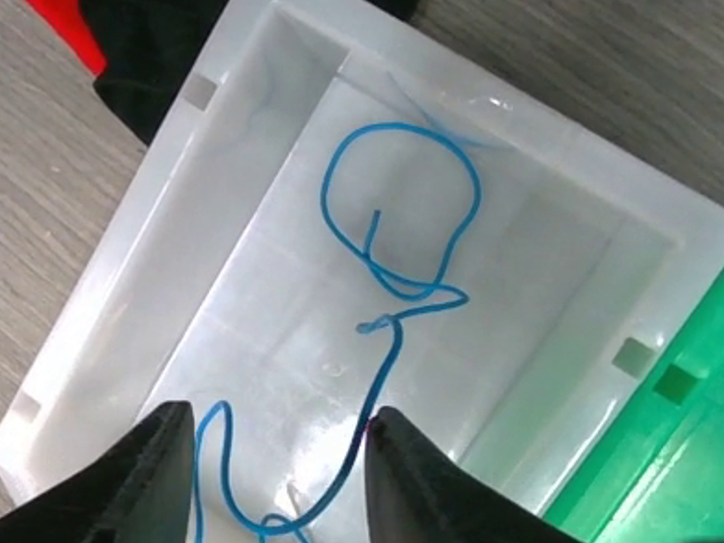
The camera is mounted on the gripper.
Q: Which is nearer to us in this shot, the white bin at (154,230) or point (43,514)? Answer in a sentence.
A: That's point (43,514).
Q: If I'm looking through this camera, how far away is point (449,467)? Tell me briefly.
A: Close to 10.8 cm.
Q: So how far away from us is point (91,269) in this picture? Answer in a sentence.
A: It's about 18.8 cm away.
Q: Which of these two is further from the camera: point (26,158), point (682,349)? Answer in a sentence.
A: That's point (26,158).
Q: How far is point (417,445) from where the picture was taken? Answer in a sentence.
A: Its depth is about 11.7 cm.
Q: Estimate, in the real 3D scene, the distance from the white bin at (154,230) to point (26,158). Tell me briefly.
A: Around 11.3 cm.
Q: Give the depth of point (341,149) relative to the camera. Tell me briefly.
A: About 25.4 cm.
